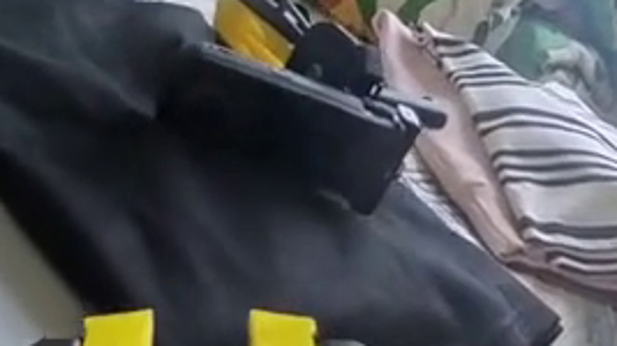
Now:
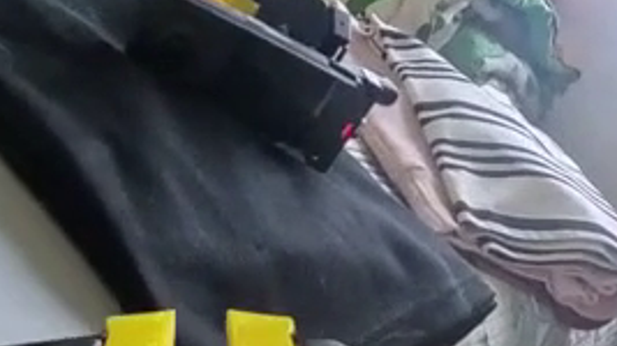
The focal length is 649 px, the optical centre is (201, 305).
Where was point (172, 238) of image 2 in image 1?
[200, 321]
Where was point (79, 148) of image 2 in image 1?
[106, 235]
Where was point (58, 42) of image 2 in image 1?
[85, 117]
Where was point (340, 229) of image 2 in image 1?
[383, 282]
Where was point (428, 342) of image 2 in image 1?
out of view
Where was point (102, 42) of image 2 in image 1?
[131, 110]
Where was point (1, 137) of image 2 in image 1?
[33, 225]
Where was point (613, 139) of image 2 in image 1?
out of view
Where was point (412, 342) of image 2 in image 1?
out of view
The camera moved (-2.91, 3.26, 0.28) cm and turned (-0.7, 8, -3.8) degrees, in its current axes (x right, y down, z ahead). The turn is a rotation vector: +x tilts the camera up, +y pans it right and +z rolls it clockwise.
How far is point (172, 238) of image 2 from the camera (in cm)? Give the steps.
In image 1: (200, 321)
Lens distortion: small
With the camera's turn undone = (200, 321) rotated by (0.7, -8, 3.8) degrees = (108, 310)
Shift in y = 310 - 238 = 72 px
Pixels from centre = 310 - 305 = 5 px
Depth = (focal length * move down - pixels from centre * move ahead) / shift = (649 * 3.26 - 5 * 0.28) / 72 = (2115.74 - 1.4) / 72 = 2114.34 / 72 = 29.4 cm
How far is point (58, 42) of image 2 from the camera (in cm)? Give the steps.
In image 1: (85, 117)
Lens distortion: too large to triangulate
Depth by eye ≈ 37.6 cm
